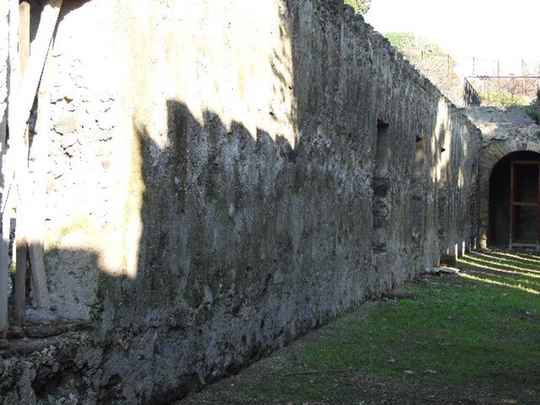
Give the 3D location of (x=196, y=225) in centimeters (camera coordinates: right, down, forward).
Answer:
(-41, 13, 461)

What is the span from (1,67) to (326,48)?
13.4 ft

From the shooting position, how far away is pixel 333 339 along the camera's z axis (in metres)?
6.40

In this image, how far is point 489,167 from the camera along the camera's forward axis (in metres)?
21.6

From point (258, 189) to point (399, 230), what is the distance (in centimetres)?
526

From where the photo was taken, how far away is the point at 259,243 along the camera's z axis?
5531mm

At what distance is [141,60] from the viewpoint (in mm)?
3984

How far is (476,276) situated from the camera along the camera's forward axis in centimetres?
1258

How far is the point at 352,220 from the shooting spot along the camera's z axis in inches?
315

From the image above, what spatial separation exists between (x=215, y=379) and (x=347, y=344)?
5.30ft

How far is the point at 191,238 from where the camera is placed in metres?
4.54

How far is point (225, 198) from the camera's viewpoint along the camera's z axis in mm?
4980

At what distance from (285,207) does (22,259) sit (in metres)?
2.73

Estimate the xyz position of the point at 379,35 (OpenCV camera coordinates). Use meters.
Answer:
(1.17, -1.79, 8.80)

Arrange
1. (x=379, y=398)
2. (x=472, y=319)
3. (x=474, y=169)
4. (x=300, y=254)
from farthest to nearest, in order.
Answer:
(x=474, y=169) → (x=472, y=319) → (x=300, y=254) → (x=379, y=398)

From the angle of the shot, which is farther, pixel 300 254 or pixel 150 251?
pixel 300 254

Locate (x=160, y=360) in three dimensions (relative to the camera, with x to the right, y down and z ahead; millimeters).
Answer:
(-562, 814, 4234)

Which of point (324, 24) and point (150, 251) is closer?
point (150, 251)

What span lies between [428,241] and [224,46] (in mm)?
8499

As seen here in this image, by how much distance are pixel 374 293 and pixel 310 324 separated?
240 centimetres

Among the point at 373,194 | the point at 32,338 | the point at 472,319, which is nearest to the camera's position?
the point at 32,338

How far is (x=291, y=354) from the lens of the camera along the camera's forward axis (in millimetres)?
5781
